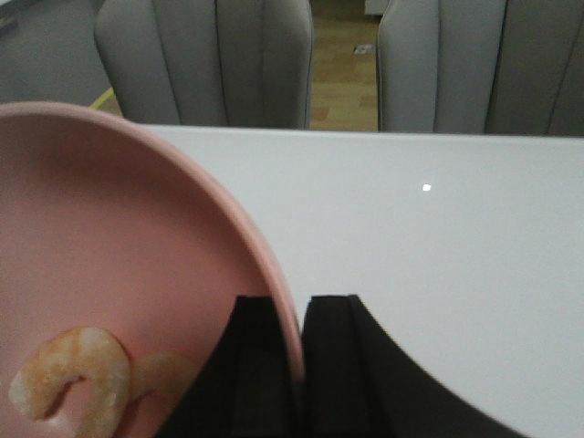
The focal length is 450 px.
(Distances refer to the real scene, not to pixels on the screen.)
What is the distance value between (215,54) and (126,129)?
1.012 metres

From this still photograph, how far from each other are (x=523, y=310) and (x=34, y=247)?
1.160 feet

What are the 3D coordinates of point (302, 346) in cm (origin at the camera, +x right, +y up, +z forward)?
(0.3, -2.9, 9.6)

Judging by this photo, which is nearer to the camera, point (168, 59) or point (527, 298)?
point (527, 298)

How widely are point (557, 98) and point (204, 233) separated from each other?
3.110 feet

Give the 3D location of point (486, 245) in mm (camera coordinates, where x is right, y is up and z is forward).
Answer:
(184, -34, 422)

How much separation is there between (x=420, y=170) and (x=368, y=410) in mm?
464

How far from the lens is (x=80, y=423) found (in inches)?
5.94

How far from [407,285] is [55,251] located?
0.306 meters

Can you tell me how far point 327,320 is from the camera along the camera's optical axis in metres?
0.103

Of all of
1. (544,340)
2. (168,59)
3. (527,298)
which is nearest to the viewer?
(544,340)

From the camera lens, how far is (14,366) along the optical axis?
0.507 feet

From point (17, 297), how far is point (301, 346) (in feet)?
0.365

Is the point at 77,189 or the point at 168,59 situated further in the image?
the point at 168,59

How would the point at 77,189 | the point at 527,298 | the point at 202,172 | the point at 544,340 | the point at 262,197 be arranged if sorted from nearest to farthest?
1. the point at 202,172
2. the point at 77,189
3. the point at 544,340
4. the point at 527,298
5. the point at 262,197

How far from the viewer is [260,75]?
1.013 metres

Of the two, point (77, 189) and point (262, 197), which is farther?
point (262, 197)

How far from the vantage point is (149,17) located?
100.8 cm

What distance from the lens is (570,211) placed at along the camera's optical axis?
0.446 meters

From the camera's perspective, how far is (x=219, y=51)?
1.061 m

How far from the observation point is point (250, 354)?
0.091 meters

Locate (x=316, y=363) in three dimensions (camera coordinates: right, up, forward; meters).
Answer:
(0.005, -0.031, 0.089)

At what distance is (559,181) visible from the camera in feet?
1.578
